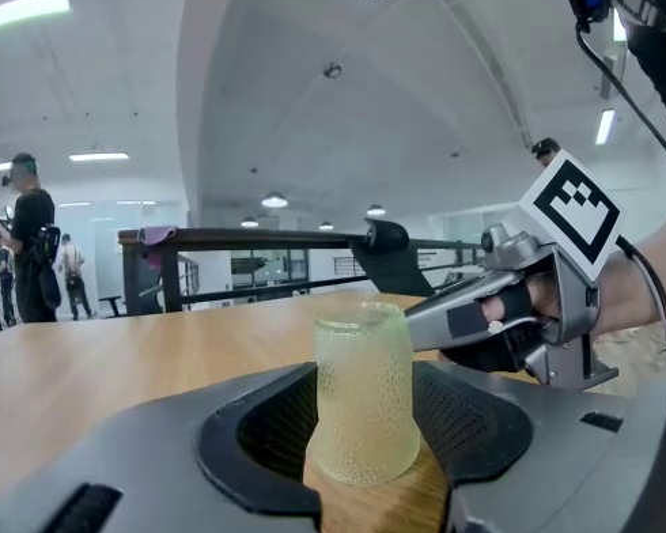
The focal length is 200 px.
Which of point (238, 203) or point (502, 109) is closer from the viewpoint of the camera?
point (502, 109)

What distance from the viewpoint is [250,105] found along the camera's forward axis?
246.8cm

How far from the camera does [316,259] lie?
6441 millimetres

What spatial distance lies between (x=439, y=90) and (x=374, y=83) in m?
0.968

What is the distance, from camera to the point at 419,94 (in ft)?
7.432

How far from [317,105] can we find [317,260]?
14.617ft

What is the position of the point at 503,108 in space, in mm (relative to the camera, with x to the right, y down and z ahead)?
(2667, -2606, 2107)

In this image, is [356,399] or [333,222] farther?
[333,222]

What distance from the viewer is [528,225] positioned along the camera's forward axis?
0.318 feet

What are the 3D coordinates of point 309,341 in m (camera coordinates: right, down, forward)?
(-0.042, 0.129, 0.341)

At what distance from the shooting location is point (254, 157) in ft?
12.076

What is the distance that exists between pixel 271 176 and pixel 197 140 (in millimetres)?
2762

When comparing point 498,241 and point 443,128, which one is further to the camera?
point 443,128

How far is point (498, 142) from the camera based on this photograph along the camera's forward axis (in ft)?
9.522

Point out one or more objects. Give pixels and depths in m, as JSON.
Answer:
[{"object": "cup", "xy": [363, 393], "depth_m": 0.089}]

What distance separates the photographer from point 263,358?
0.924ft

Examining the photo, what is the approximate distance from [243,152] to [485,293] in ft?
14.530

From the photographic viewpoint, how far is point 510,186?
4098 millimetres
